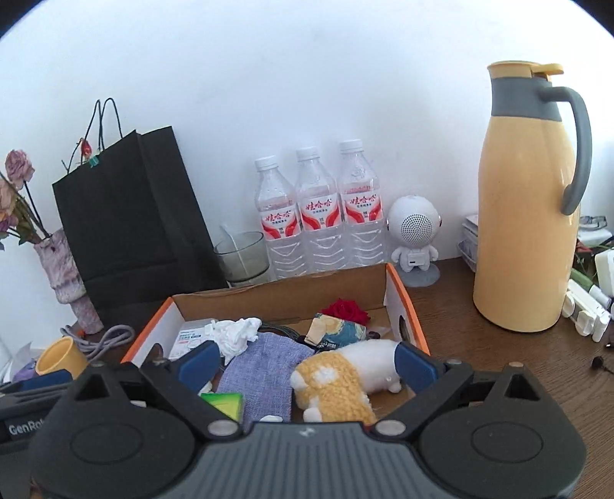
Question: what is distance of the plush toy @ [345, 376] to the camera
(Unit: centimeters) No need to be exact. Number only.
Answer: 24

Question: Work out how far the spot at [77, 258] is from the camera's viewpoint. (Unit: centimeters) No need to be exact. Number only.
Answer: 40

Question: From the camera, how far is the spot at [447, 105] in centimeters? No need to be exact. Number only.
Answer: 36

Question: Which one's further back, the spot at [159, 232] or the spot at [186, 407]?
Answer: spot at [159, 232]

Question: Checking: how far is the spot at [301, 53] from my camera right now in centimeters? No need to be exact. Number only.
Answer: 34

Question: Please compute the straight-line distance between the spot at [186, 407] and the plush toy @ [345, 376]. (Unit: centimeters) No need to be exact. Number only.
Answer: 20

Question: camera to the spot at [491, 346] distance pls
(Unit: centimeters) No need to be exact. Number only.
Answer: 28

